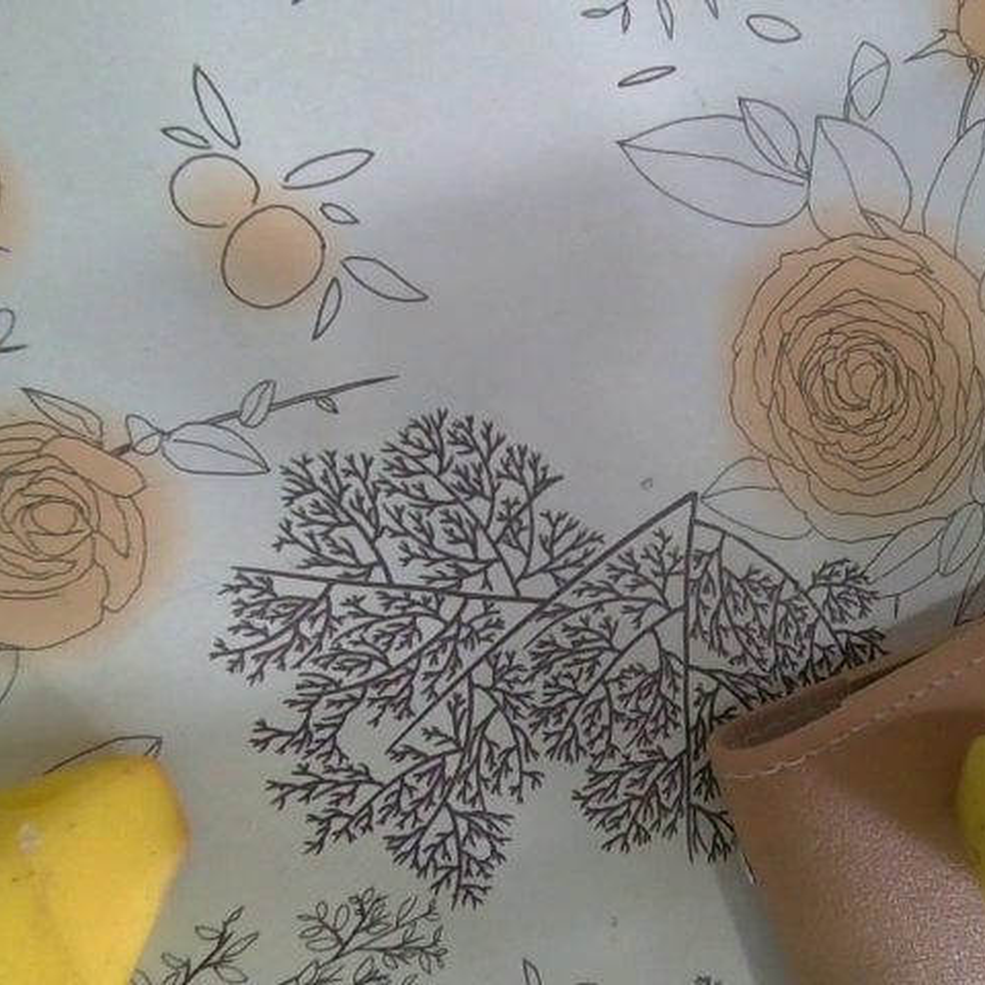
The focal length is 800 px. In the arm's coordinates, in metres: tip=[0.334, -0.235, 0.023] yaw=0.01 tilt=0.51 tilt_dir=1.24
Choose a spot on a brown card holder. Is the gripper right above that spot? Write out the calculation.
Brown card holder: at (887, 801)
Spot straight below the gripper: (549, 767)
Offset right in the picture ≈ 0.039 m
Offset up in the picture ≈ -0.003 m
Picture right, in the arm's axes = (cos(yaw), sin(yaw)) = (cos(0.01), sin(0.01)) = (1.000, 0.010)
Picture up, in the arm's axes = (-sin(yaw), cos(yaw)) = (-0.010, 1.000)
Move = offset right × picture right + offset up × picture up = 0.039 × (1.000, 0.010) + (-0.003) × (-0.010, 1.000) = (0.039, -0.003) m
Target = tip + move = (0.334, -0.235) + (0.039, -0.003) = (0.373, -0.238) m
Length of the move = √(0.039² + (-0.003)²) = 0.039 m
Lined up (within 0.02 m)? 0.039 ≥ 0.02, so no
